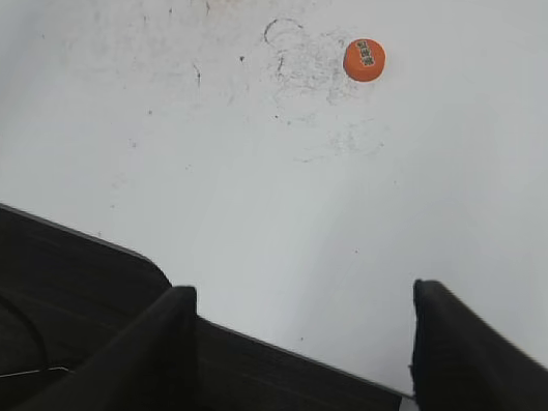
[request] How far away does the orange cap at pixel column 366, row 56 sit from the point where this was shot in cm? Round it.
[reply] 36 cm
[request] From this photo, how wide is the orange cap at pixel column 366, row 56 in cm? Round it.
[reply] 3 cm
